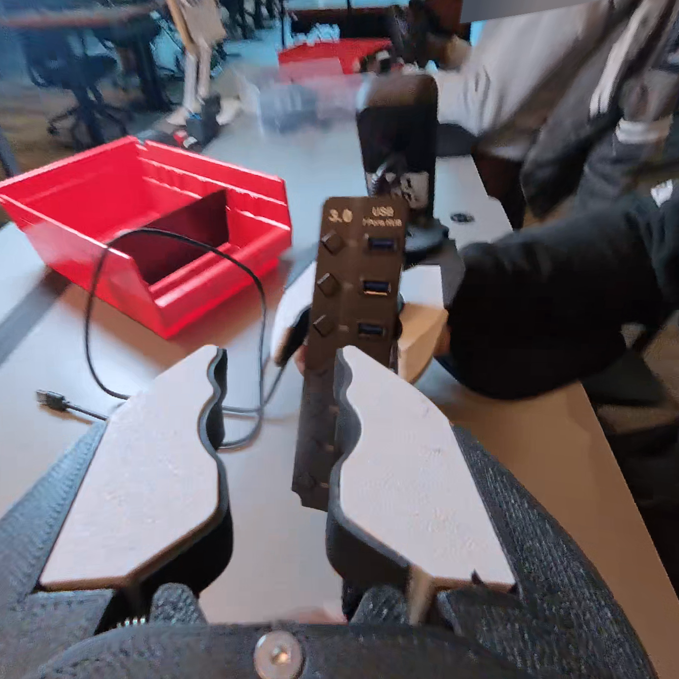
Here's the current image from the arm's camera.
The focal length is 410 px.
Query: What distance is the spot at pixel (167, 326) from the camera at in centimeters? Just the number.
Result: 38.8
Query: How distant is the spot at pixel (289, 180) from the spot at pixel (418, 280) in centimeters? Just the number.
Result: 57.8
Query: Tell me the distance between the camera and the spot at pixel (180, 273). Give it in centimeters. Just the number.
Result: 49.9
